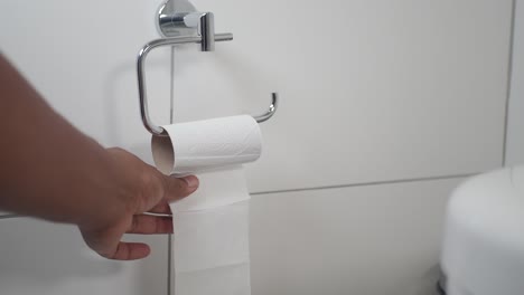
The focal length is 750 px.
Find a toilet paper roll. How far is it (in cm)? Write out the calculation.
Location: (207, 144)
Endpoints: (152, 153), (260, 135)
Span in pixels = √((260 - 152)² + (153 - 135)²) = 109 px
Actual span ≈ 9.6 cm
Depth = focal length · actual span / span in pixels = 750 · 9.6 / 109 = 66.1 cm
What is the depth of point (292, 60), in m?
0.77
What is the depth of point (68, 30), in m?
0.69
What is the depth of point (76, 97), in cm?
70.3
